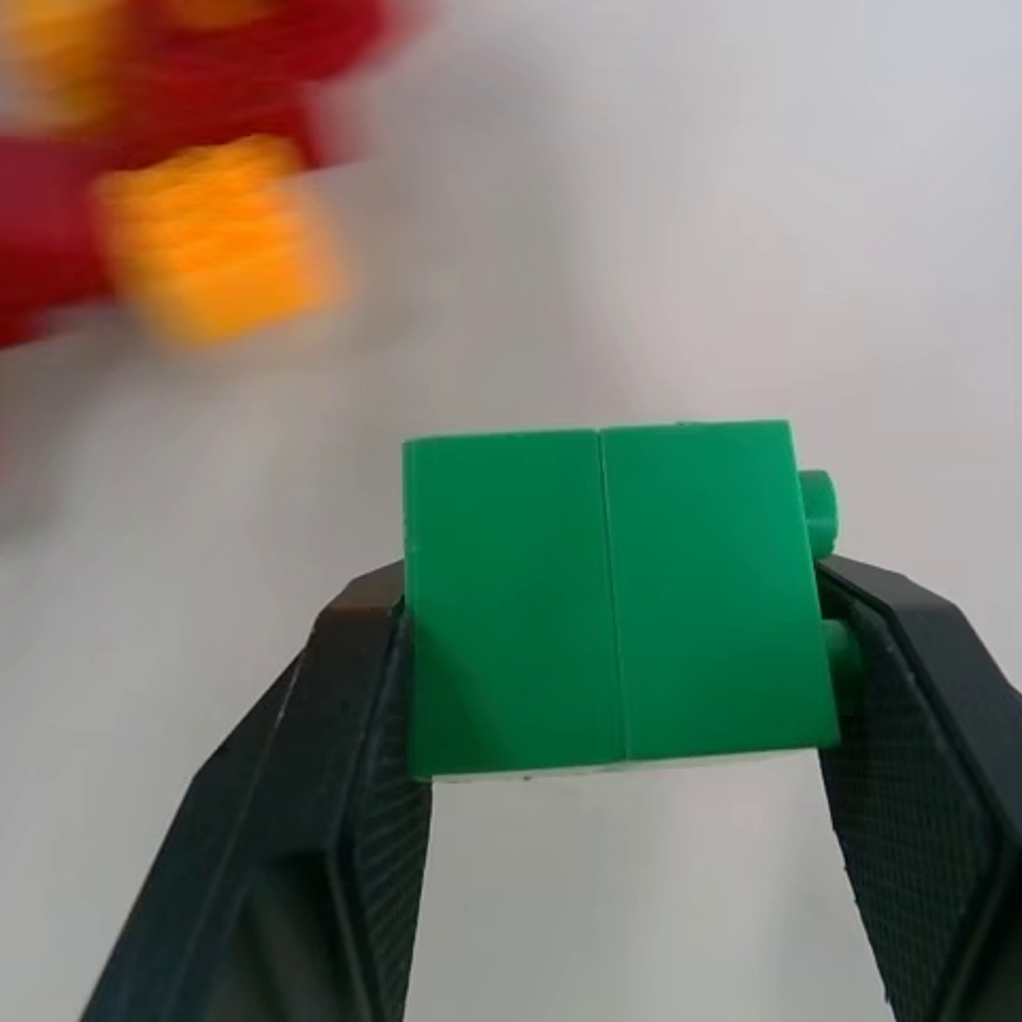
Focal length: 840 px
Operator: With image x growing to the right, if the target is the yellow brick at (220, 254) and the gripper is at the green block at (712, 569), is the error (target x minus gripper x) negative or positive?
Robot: Negative.
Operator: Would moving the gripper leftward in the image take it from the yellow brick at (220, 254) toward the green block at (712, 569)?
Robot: No.
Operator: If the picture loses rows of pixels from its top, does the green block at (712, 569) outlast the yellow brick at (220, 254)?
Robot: Yes.
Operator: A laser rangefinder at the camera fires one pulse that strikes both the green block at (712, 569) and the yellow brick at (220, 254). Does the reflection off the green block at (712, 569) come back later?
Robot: No.
